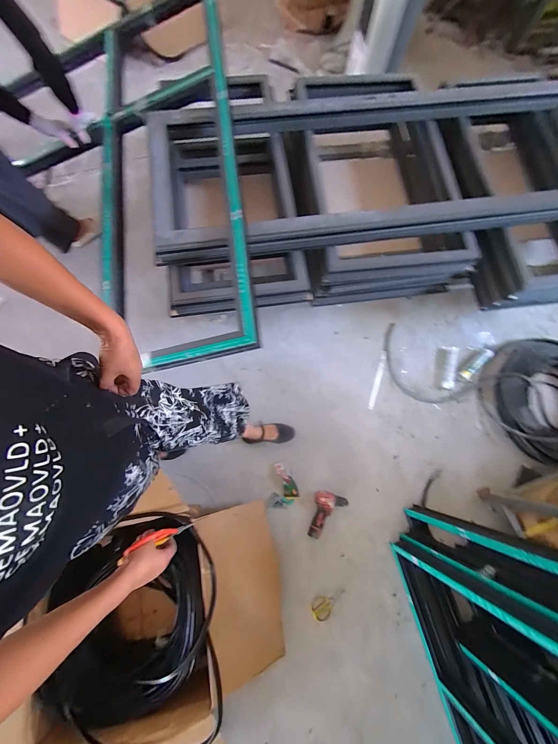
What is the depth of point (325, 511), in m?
1.24
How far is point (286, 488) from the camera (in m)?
1.28
